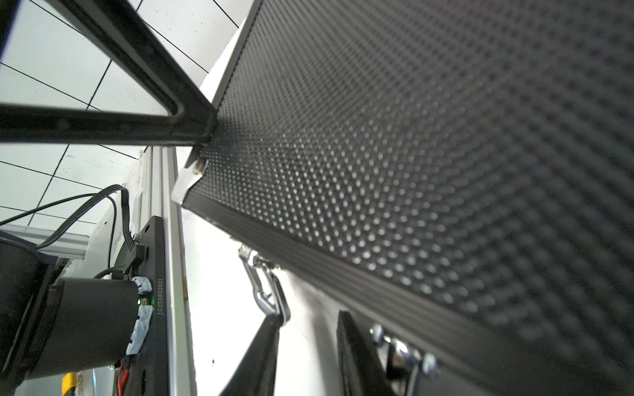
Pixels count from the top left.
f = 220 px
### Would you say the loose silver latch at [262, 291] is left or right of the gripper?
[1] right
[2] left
2

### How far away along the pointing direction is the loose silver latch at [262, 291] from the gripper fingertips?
1.6 cm.

